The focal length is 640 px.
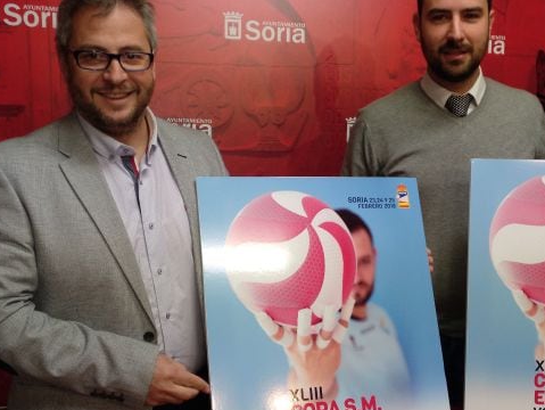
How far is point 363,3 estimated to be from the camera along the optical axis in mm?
2296

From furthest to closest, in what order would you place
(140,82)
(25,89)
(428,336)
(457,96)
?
1. (25,89)
2. (457,96)
3. (140,82)
4. (428,336)

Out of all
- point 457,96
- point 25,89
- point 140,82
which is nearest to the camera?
point 140,82

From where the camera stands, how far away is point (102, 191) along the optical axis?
141cm

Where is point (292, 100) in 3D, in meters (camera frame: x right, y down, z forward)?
(0.07, -0.37, 2.30)

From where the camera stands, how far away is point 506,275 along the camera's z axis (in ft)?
4.26

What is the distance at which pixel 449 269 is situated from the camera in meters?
1.67

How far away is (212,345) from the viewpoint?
3.66ft

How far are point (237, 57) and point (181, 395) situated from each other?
133cm

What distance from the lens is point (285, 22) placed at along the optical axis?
88.9 inches

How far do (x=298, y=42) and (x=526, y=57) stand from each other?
88cm

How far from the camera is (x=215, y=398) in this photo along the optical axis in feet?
3.58

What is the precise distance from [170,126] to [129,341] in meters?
0.58

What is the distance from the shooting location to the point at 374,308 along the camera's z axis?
1209 mm

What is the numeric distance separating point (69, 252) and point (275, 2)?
126 centimetres

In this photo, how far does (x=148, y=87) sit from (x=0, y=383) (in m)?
1.34

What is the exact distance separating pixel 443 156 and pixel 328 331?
2.40 ft

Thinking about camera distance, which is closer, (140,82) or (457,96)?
(140,82)

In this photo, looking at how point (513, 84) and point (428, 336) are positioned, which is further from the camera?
point (513, 84)

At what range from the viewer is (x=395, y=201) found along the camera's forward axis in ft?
4.23

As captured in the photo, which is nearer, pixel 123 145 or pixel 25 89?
pixel 123 145

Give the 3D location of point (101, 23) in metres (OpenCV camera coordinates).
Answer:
(-0.36, -0.38, 1.41)

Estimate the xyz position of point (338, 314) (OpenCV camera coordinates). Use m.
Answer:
(0.12, 0.21, 1.19)
